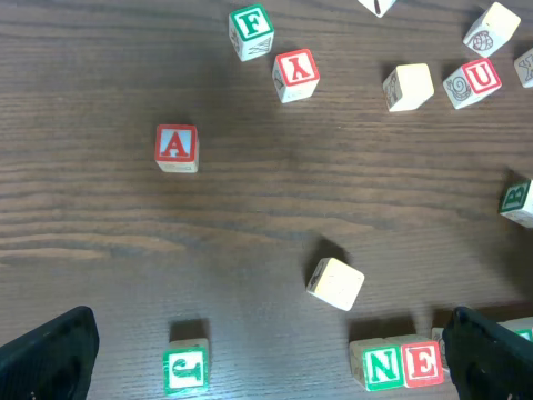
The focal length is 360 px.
width of the pale block at 410,82 in scene (centimetres)	4
line length the cube at 251,31 to the pale block at 410,82 (centimetres)	14
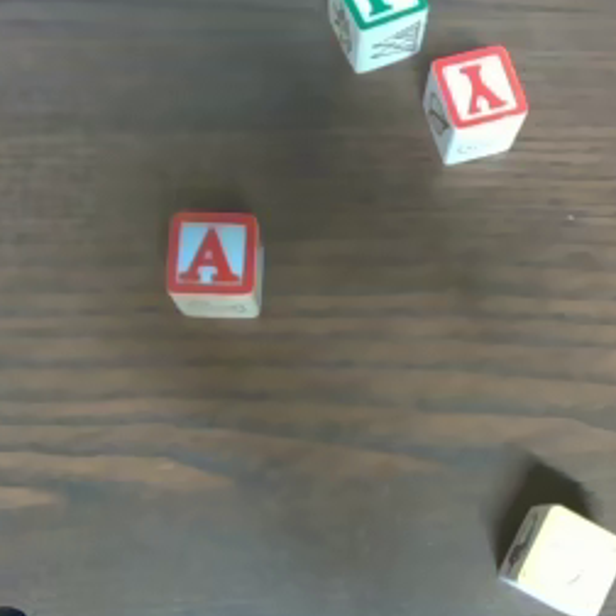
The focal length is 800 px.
width of the block at 563,561 in scene (centimetres)	4
